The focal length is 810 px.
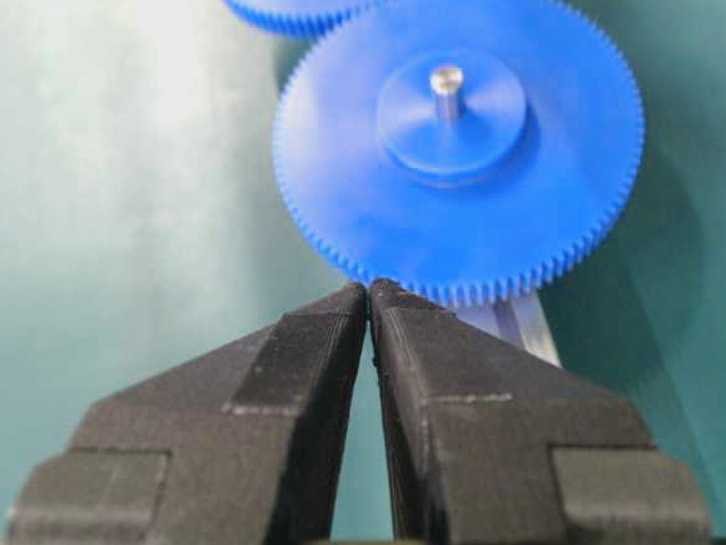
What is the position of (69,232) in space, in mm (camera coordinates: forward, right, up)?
(398, -143, 19)

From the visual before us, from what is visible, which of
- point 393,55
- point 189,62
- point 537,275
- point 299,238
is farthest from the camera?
point 189,62

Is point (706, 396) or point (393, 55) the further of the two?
point (393, 55)

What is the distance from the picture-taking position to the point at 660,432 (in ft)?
1.030

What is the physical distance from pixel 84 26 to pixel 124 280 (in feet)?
0.533

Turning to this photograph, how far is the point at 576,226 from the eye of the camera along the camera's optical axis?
0.302m

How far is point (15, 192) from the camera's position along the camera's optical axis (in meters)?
0.413

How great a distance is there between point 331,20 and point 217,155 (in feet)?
0.284

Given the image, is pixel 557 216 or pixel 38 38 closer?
pixel 557 216

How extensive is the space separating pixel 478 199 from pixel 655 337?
94 millimetres

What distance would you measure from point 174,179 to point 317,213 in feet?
0.365

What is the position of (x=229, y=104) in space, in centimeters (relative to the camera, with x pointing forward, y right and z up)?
(41.4, -6.8, 8.5)

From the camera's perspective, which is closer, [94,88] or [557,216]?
[557,216]

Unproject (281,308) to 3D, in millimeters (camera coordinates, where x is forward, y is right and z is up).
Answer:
(363, -36, -16)

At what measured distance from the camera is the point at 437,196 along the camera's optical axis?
31.7 centimetres

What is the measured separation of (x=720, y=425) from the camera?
312 mm

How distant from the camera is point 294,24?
1.217 feet

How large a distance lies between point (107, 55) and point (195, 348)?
0.183 metres

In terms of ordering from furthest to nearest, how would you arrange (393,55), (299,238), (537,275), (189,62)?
(189,62) → (299,238) → (393,55) → (537,275)

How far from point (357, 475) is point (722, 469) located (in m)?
0.140

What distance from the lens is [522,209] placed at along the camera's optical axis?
0.309 m

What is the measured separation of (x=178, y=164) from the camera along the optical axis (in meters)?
0.404

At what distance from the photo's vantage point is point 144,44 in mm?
441
